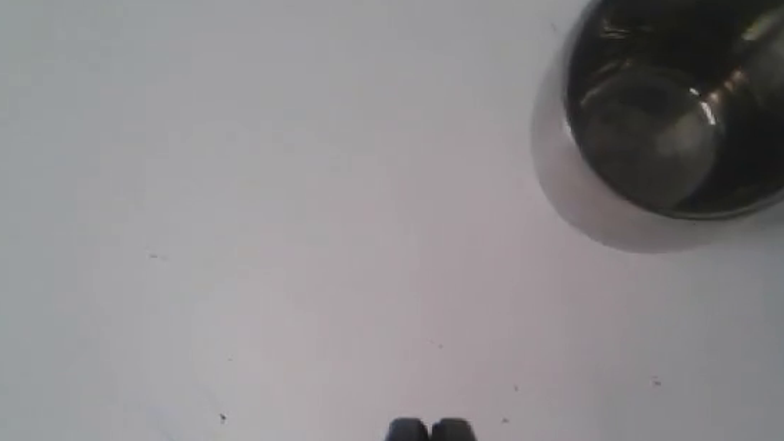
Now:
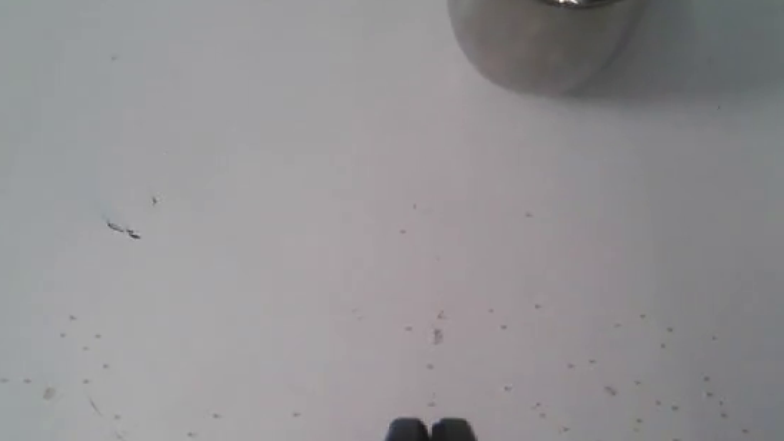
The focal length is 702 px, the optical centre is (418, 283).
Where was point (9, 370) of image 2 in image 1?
out of view
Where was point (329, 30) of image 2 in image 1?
[388, 187]
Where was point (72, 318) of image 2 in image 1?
out of view
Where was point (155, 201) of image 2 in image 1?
[224, 420]
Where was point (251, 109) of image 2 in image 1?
[312, 297]
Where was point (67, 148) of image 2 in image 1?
[122, 371]
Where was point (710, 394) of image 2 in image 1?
out of view
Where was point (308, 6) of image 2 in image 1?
[359, 161]
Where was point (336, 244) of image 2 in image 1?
out of view
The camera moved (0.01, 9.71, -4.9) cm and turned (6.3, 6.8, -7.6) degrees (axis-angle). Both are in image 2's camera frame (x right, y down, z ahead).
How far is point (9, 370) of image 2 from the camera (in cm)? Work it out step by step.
Same point in image 1: out of view, so can't triangulate
Depth by eye ≈ 27.1 cm
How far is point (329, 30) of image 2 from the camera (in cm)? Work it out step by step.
Same point in image 1: (388, 187)
Lens distortion: small
Without the rotation = (388, 187) rotated by (-6.3, -6.8, 7.6) degrees = (312, 255)
Shift in y = 255 − 30 = 225 px
Pixels from centre = 255 − 283 = -28 px
Depth = (focal length × move down − pixels from centre × move ahead) / shift = (702 × 9.71 − (-28) × (-4.9)) / 225 = (6816.42 − 137.2) / 225 = 6679.22 / 225 = 29.7 cm
